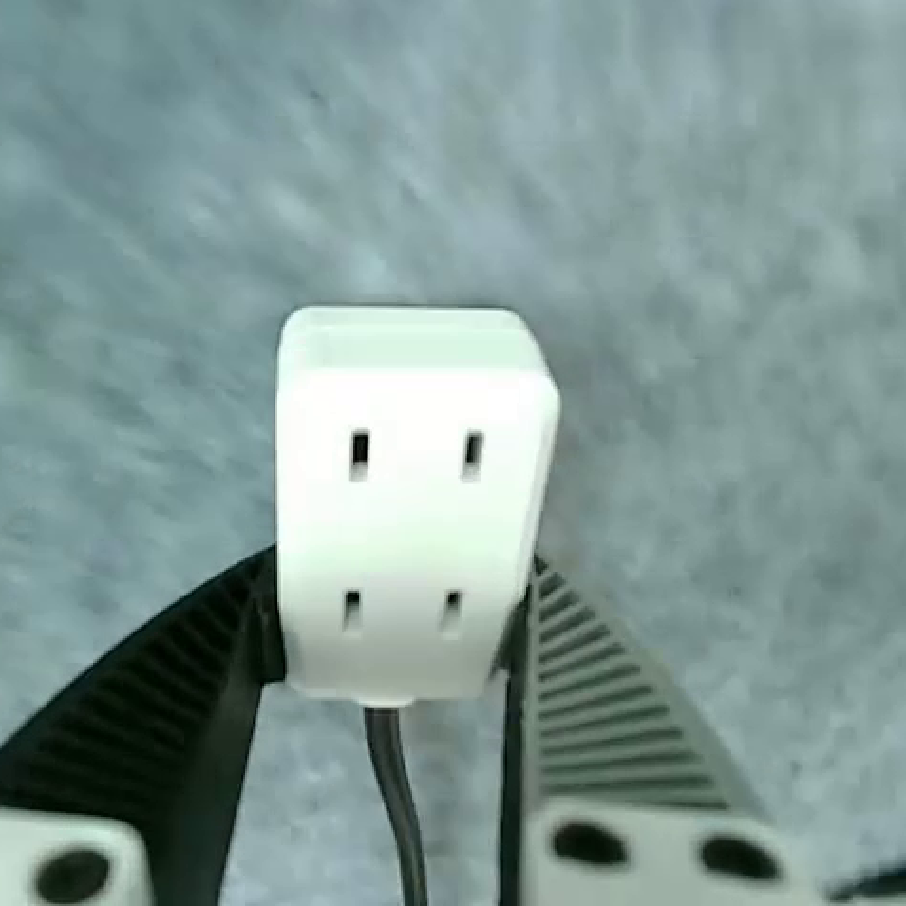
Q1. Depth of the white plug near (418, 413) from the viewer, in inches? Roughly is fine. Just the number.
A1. 4

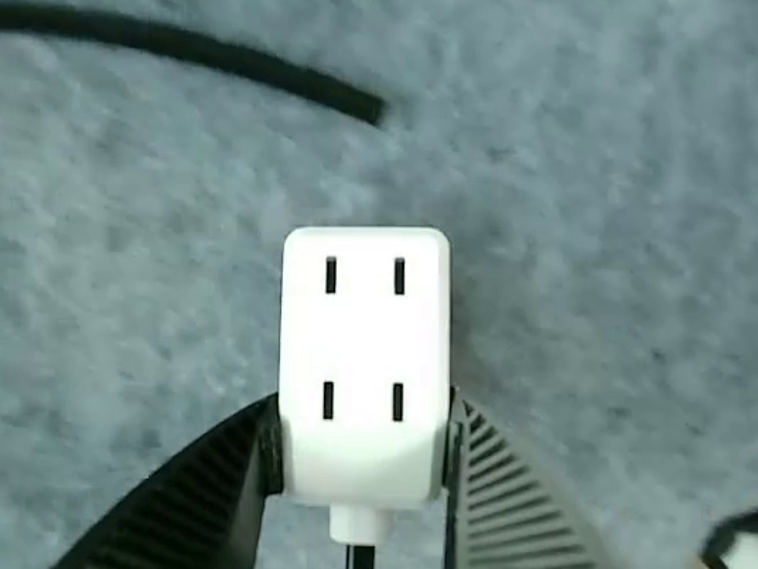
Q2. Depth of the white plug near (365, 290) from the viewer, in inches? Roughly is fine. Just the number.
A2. 5

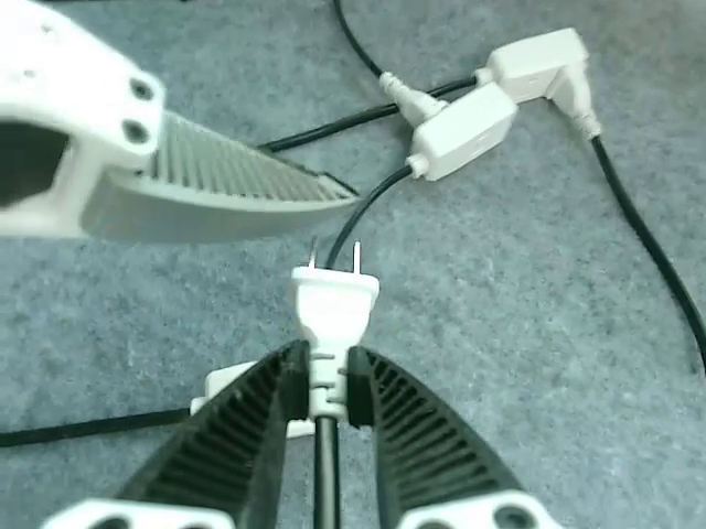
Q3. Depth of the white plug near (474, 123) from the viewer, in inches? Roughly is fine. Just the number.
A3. 9

